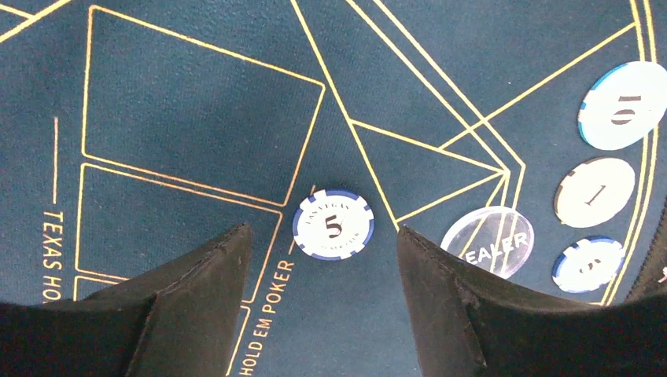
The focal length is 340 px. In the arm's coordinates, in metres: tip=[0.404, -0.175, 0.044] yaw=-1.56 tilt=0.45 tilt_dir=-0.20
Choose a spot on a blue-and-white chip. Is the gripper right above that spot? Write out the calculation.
Blue-and-white chip: pixel (334, 220)
Going straight down, the gripper lands at: (319, 216)
Gap right in the image ≈ 0.008 m
Gap up in the image ≈ -0.002 m
Image right, in the arm's axes = (cos(yaw), sin(yaw)) = (cos(-1.56), sin(-1.56)) = (0.011, -1.000)
Image up, in the arm's axes = (-sin(yaw), cos(yaw)) = (1.000, 0.011)
Move = gap right × image right + gap up × image up = 0.008 × (0.011, -1.000) + (-0.002) × (1.000, 0.011) = (-0.002, -0.008) m
Goal = tip + move = (0.404, -0.175) + (-0.002, -0.008) = (0.402, -0.183) m
Length of the move = √((-0.002)² + (-0.008)²) = 0.008 m
Lined up (within 0.02 m)? 0.008 < 0.02, so yes
